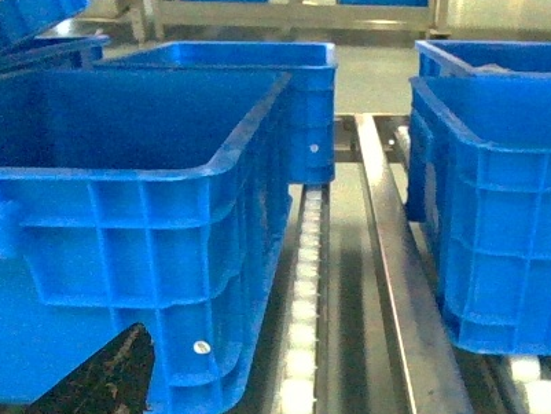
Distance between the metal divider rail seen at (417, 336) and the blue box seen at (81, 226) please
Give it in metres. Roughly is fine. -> 0.24 metres.
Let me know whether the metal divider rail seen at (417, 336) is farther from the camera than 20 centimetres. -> Yes.
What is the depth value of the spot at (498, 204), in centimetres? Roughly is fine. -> 35 centimetres.
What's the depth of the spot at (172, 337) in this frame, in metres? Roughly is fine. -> 0.33 metres.
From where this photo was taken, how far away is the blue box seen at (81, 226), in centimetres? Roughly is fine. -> 30 centimetres.
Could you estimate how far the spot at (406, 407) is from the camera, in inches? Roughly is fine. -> 13 inches.
